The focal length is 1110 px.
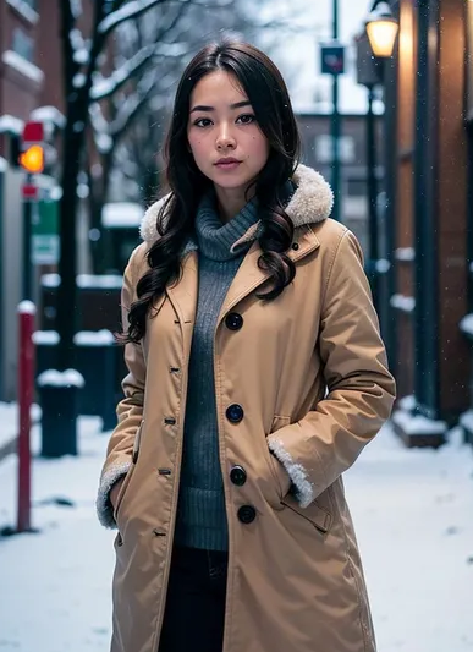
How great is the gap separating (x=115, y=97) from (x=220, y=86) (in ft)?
73.8

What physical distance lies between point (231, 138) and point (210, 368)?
0.49 metres

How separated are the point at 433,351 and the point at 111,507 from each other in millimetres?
4254

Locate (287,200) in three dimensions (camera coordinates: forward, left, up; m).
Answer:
(2.41, -0.11, 0.27)

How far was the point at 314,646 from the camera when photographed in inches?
89.8

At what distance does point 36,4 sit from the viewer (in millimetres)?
14020

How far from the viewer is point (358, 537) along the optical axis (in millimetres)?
5293

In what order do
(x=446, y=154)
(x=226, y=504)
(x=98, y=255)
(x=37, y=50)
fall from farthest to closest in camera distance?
(x=98, y=255) → (x=37, y=50) → (x=446, y=154) → (x=226, y=504)

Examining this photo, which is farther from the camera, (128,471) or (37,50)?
(37,50)

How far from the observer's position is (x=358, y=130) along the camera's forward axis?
25.4 meters

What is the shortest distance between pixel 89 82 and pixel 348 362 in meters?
7.07

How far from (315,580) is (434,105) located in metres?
2.91

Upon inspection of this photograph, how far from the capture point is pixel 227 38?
2.42m

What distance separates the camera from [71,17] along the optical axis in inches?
344

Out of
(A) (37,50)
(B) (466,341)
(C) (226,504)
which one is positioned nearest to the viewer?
(C) (226,504)

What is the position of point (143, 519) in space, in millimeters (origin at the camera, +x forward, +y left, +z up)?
(2305, 194, -404)

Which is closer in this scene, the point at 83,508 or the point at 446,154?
the point at 446,154

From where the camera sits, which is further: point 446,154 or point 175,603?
point 446,154

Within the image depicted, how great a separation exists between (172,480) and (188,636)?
13.2 inches

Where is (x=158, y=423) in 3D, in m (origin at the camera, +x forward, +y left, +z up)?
(2.31, 0.16, -0.20)

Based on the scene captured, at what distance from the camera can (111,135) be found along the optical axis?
2050 cm

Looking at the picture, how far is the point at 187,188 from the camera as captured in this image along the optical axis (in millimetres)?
2511

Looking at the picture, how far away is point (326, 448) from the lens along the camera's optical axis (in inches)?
88.2
